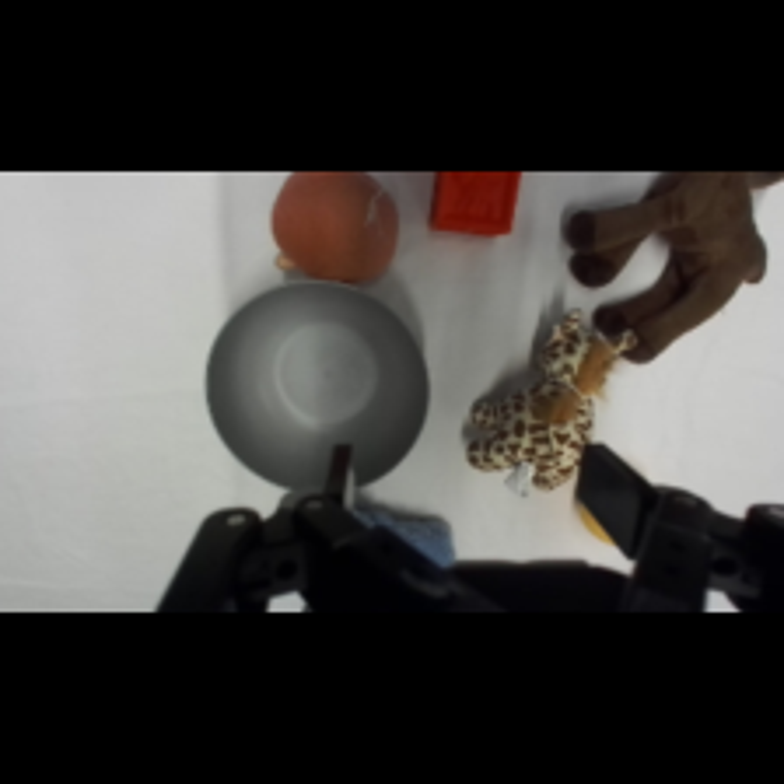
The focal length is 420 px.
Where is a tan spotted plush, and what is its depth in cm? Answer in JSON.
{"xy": [533, 411], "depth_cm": 32.9}
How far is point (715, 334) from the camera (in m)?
0.378
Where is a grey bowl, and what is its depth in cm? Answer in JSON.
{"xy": [316, 376], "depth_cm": 38.0}
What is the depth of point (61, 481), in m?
0.411
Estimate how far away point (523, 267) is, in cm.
36.1
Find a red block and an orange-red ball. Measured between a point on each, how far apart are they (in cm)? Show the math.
Red block: at (474, 201), depth ~ 30.2 cm
Orange-red ball: at (334, 222), depth ~ 27.8 cm
Offset across the image ~ 10.0 cm
Depth offset = 30.2 - 27.8 = 2.4 cm
Distance = sqrt(offset across the image**2 + depth offset**2) = sqrt(10.0**2 + 2.4**2) = 10.3 cm
